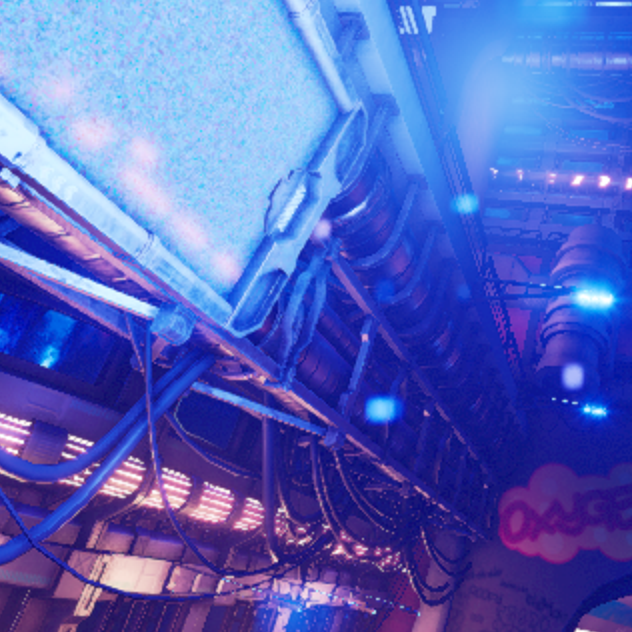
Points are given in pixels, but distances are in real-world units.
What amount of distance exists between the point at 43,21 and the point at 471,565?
26529 millimetres

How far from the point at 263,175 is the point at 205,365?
3621 mm

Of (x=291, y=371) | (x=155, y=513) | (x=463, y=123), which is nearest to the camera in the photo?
(x=291, y=371)

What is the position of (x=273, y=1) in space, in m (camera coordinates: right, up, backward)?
(-0.36, 2.96, -6.04)

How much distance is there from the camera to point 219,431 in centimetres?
1695

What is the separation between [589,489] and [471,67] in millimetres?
24406

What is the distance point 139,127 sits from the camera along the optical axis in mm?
5344

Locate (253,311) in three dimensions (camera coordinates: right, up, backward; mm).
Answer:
(-610, 71, -7146)

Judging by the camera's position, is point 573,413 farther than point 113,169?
Yes

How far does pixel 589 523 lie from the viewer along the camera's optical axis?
2542 cm

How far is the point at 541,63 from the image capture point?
43.2 metres

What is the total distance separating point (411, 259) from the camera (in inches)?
471

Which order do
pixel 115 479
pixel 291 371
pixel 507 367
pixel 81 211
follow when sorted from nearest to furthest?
pixel 81 211, pixel 291 371, pixel 115 479, pixel 507 367

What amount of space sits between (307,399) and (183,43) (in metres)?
5.96

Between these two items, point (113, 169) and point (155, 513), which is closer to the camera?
point (113, 169)

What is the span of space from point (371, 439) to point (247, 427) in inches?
193

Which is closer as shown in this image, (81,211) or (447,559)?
(81,211)

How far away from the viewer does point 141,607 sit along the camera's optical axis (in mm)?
15340

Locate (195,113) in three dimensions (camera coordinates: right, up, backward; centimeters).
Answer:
(-99, 177, -574)

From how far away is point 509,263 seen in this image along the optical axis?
33315 mm

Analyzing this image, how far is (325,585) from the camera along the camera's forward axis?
22.5 metres

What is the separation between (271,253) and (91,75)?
2.57 meters

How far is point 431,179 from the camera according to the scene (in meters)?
11.4
